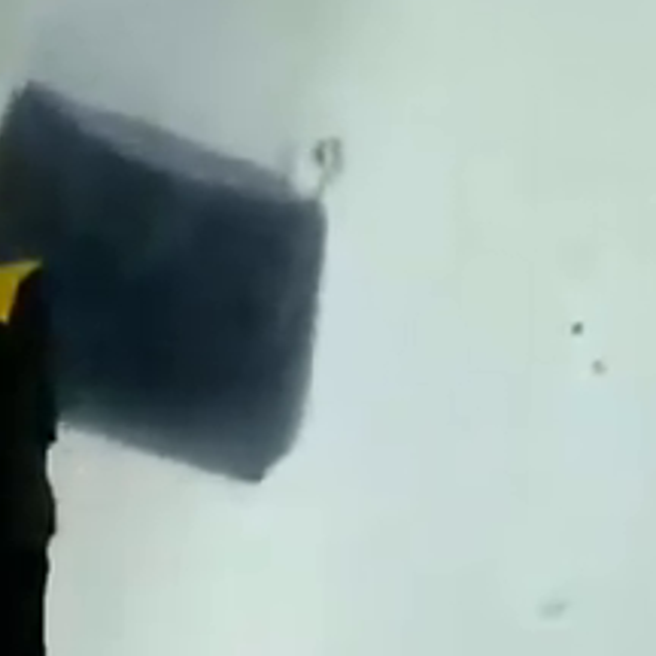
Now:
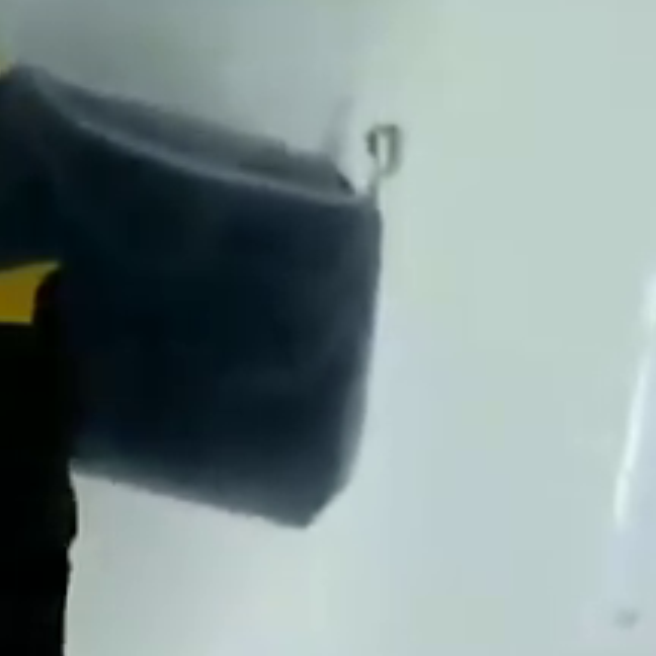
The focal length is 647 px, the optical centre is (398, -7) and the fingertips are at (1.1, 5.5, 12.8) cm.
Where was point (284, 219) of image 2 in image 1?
[241, 215]
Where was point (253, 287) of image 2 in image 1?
[213, 271]
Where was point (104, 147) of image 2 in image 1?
[87, 145]
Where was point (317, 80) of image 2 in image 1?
[271, 101]
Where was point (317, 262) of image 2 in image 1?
[269, 253]
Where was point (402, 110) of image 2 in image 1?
[347, 130]
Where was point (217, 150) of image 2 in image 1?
[183, 154]
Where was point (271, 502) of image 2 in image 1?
[222, 462]
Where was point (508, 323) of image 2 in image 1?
[438, 320]
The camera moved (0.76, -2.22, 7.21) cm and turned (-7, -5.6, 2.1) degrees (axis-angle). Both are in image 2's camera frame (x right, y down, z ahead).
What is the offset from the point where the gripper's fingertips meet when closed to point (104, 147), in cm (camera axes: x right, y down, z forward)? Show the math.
Same point in image 1: (87, 145)
Lens distortion: large, but it has little effect on this depth
Corrected for the turn = (87, 145) rotated by (7, 5.6, -2.1) degrees = (171, 69)
Disparity in y = 69 − 147 = -78 px
Pixels from centre = 69 − (-7) = 76 px
Depth = (focal length × move down − pixels from centre × move ahead) ÷ disparity = (647 × (-2.22) − 76 × 7.21) ÷ (-78) = (-1436.34 − 547.96) ÷ (-78) = -1984.3 ÷ (-78) = 25.4 cm
Right of the camera ≈ -12.7 cm
Down from the camera ≈ 6.7 cm
Offset = (right, down, depth) − fingertips = (-12.7, 6.7, 25.4) − (1.1, 5.5, 12.8) = (-13.8, 1.2, 12.6) cm
Between the fingers? no
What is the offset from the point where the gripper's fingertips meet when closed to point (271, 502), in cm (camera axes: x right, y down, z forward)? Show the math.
Same point in image 1: (222, 462)
Lens distortion: too large to triangulate
Depth ≈ 21.8 cm
Right of the camera ≈ -5.6 cm
Down from the camera ≈ 22.8 cm
Offset = (right, down, depth) − fingertips = (-5.6, 22.8, 21.8) − (1.1, 5.5, 12.8) = (-6.7, 17.3, 9.0) cm
Between the fingers? no
